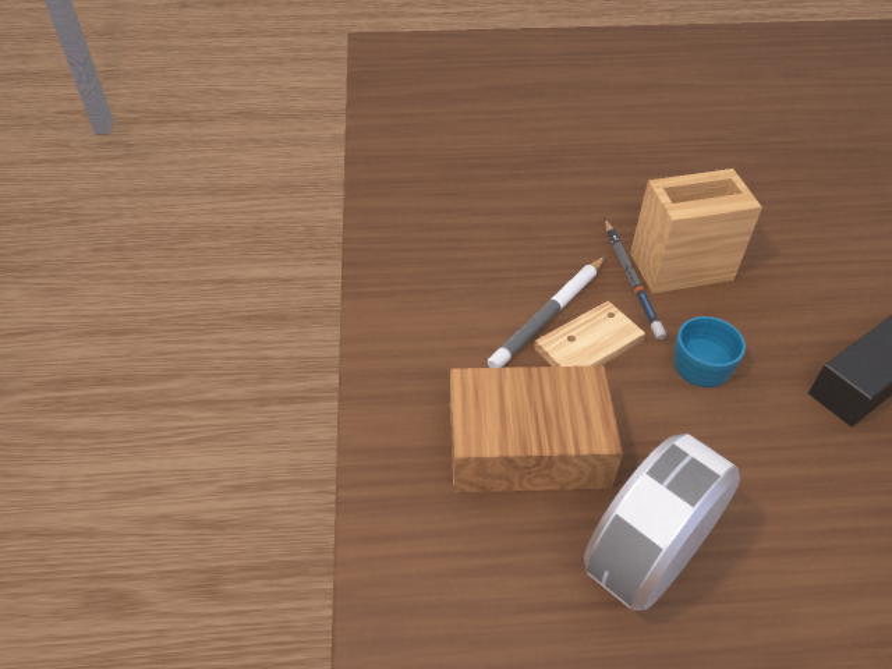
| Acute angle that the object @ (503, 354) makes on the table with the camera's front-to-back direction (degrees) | 39° |
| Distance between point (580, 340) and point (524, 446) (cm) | 11.3 centimeters |
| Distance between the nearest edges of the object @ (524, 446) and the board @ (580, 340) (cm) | 1.5 centimeters |
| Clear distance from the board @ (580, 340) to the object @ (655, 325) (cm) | 0.8 centimeters |
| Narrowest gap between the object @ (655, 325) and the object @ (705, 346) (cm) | 1.1 centimeters |
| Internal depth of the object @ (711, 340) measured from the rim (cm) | 1.8 centimeters |
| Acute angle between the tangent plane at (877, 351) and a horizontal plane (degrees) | 0° |
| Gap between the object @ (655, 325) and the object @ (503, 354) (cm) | 0.9 centimeters |
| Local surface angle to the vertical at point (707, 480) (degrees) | 81° |
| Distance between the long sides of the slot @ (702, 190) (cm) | 1.6 centimeters |
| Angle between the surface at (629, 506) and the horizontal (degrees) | 36° |
